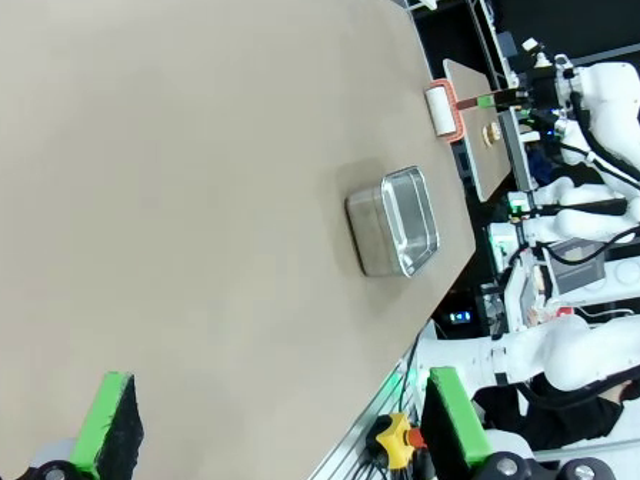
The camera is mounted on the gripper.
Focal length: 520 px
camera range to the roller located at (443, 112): 108.3 cm
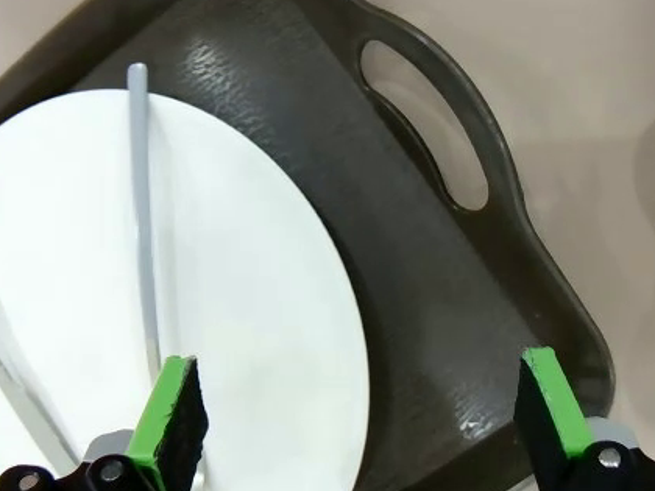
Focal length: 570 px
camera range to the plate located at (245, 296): 22.9 cm
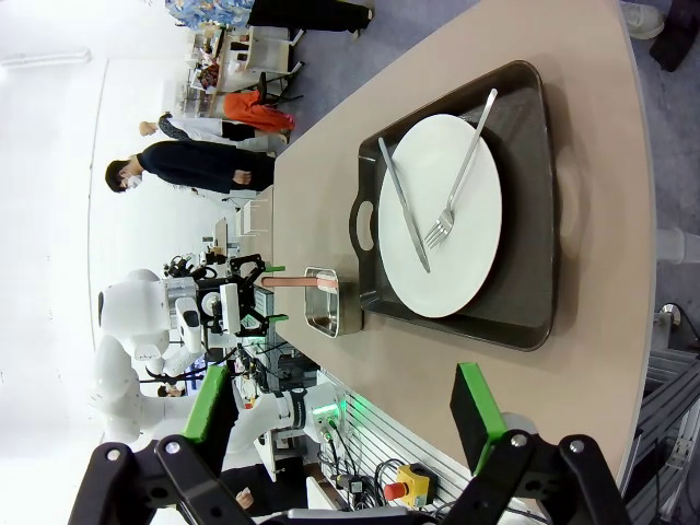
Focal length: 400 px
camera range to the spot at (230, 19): 248.7 cm
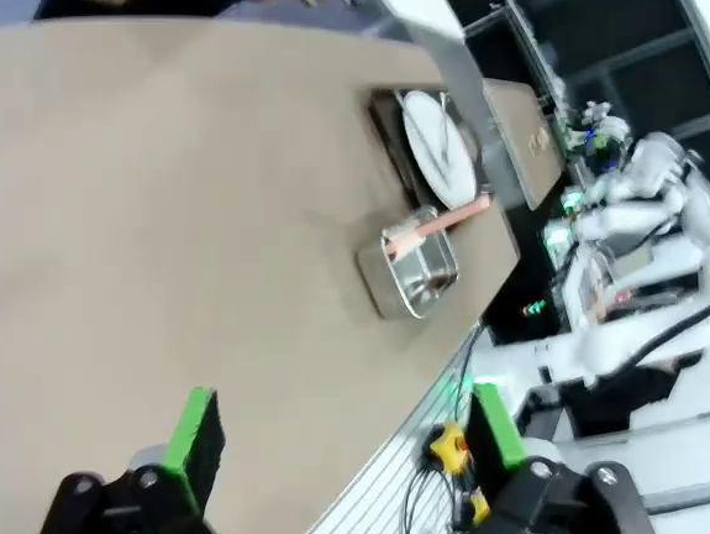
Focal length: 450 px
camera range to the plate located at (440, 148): 88.2 cm
